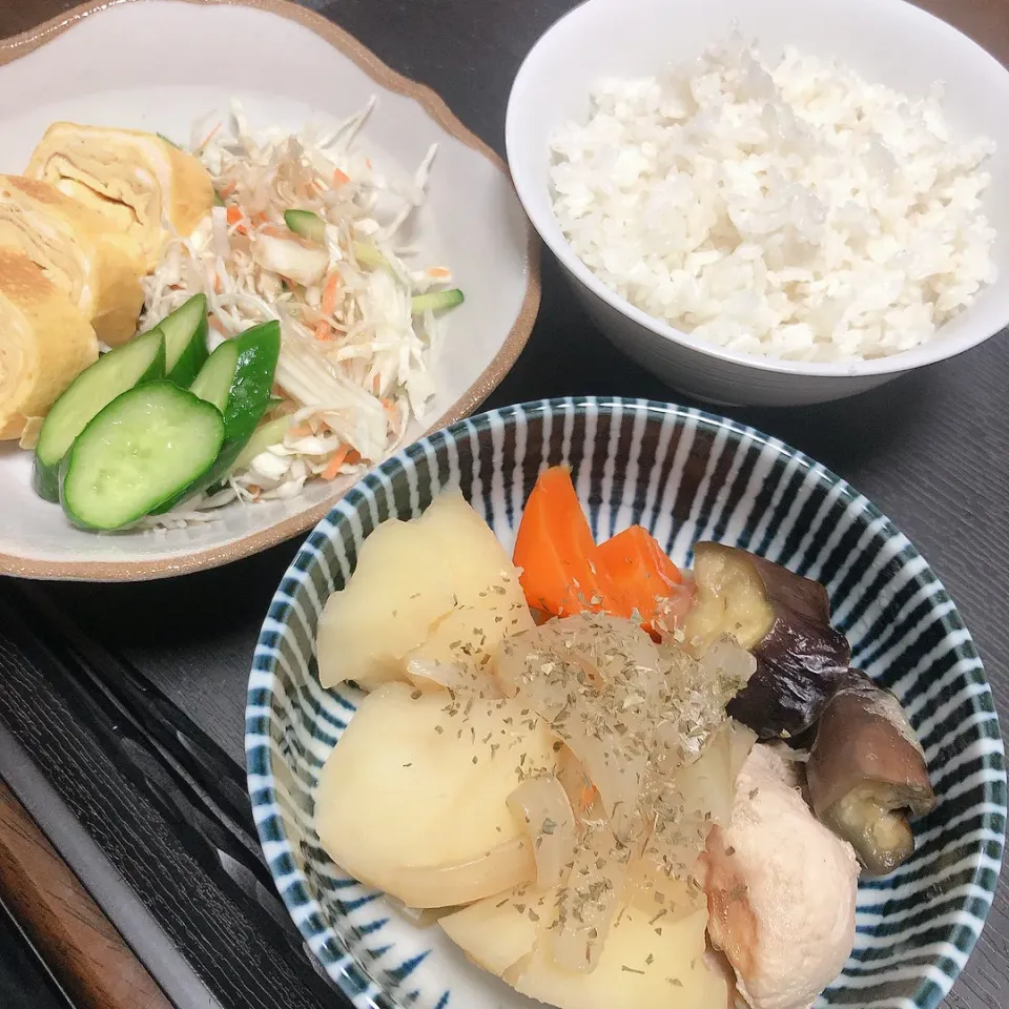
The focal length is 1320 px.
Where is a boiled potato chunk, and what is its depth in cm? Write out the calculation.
Location: (431, 793)
Edge pixels: (330, 853), (544, 725)
Span in pixels = sqrt((544 - 330)^2 + (853 - 725)^2) = 249 px
Actual span: about 4.6 cm
Depth = focal length * actual span / span in pixels = 1320 * 4.6 / 249 = 24.4 cm
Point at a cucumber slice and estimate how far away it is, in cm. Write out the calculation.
Location: (239, 397)
Edge pixels: (161, 513), (264, 324)
Span in pixels = sqrt((264 - 161)^2 + (513 - 324)^2) = 215 px
Actual span: about 5.3 cm
Depth = focal length * actual span / span in pixels = 1320 * 5.3 / 215 = 32.5 cm
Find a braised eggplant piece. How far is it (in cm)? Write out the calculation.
Location: (869, 775)
Edge pixels: (852, 670), (886, 873)
Span in pixels = sqrt((886 - 852)^2 + (873 - 670)^2) = 206 px
Actual span: about 3.9 cm
Depth = focal length * actual span / span in pixels = 1320 * 3.9 / 206 = 25.0 cm
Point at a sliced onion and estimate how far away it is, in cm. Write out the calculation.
Location: (466, 877)
Edge pixels: (392, 894), (535, 861)
Span in pixels = sqrt((535 - 392)^2 + (894 - 861)^2) = 147 px
Actual span: about 2.6 cm
Depth = focal length * actual span / span in pixels = 1320 * 2.6 / 147 = 23.3 cm
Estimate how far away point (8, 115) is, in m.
0.364
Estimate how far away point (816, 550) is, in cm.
28.8
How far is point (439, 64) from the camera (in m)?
0.417
